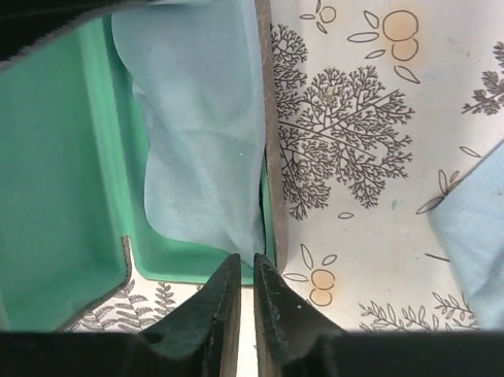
**Question:** I need to know whether the light-blue cloth at column 496, row 228 is less than 8 inches from the hand's fingertips. (yes/no)
**Answer:** yes

